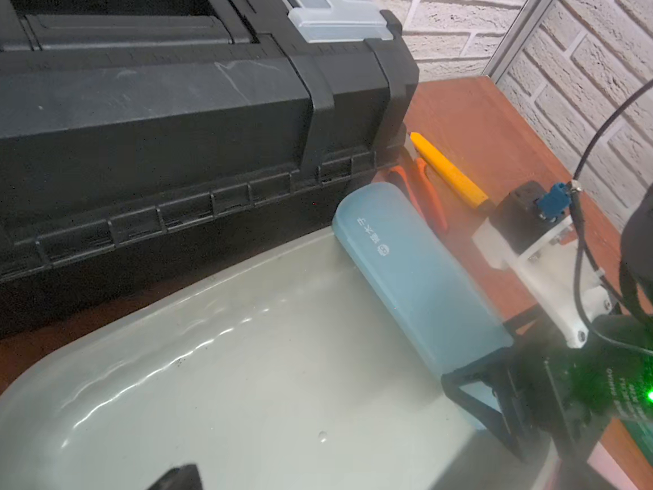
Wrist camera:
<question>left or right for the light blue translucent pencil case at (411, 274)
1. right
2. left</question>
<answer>1. right</answer>
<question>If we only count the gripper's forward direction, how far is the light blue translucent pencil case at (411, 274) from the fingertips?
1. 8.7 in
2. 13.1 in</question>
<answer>1. 8.7 in</answer>
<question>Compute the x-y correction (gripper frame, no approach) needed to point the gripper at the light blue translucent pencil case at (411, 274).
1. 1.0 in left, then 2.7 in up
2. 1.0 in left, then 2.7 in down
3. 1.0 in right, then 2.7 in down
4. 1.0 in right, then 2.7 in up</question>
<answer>3. 1.0 in right, then 2.7 in down</answer>
